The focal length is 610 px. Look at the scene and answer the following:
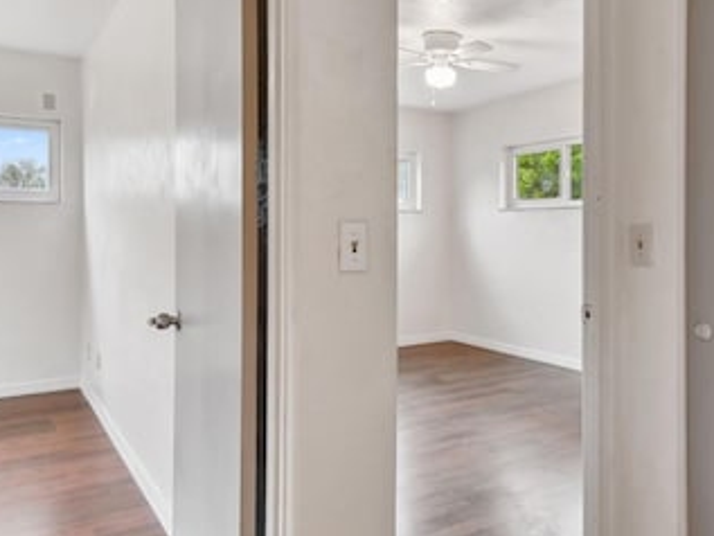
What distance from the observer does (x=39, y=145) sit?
16.2ft

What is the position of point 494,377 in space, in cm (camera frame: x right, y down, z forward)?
(118, 90, 497)

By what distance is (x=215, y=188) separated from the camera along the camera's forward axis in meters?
1.64

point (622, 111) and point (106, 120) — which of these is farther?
point (106, 120)

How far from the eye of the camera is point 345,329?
146cm

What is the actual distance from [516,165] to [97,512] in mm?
4524

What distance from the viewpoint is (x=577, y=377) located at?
4.85 metres

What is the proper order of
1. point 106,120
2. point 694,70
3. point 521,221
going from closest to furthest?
1. point 694,70
2. point 106,120
3. point 521,221

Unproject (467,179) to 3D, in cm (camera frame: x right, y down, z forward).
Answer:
(123, -97, 641)

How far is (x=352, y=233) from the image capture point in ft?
4.77

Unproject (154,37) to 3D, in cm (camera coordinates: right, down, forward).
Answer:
(-84, -99, 273)

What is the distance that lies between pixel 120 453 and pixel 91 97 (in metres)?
2.40

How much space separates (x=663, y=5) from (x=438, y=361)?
4.30m

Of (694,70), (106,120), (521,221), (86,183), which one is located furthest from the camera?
(521,221)

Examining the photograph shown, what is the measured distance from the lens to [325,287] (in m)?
1.43

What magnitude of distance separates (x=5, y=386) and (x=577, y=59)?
4827 mm

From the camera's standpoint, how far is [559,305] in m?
5.30

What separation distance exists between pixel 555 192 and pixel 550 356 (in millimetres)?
1532

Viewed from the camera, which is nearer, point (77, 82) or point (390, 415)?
point (390, 415)

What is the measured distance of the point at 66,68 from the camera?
4.88 metres

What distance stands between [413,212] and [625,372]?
4702 millimetres

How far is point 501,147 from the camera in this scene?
5.89 metres

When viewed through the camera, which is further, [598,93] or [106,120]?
[106,120]
